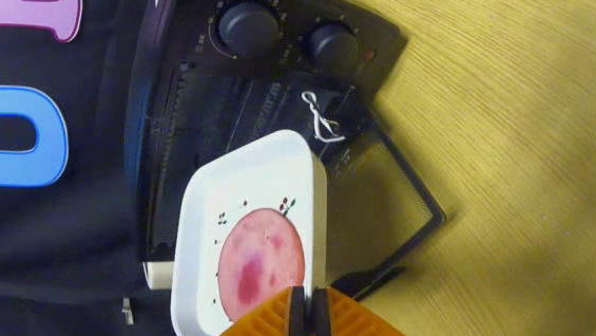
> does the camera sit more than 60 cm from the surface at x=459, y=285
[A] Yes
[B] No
B
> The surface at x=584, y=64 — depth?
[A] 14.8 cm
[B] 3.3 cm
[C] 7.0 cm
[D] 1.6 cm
A
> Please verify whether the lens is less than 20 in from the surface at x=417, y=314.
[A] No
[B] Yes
B
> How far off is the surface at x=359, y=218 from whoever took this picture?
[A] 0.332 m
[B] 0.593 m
A
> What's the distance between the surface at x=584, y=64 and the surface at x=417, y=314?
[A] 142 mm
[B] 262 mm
B
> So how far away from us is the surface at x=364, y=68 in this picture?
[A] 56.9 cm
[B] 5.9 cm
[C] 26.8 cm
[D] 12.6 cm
C
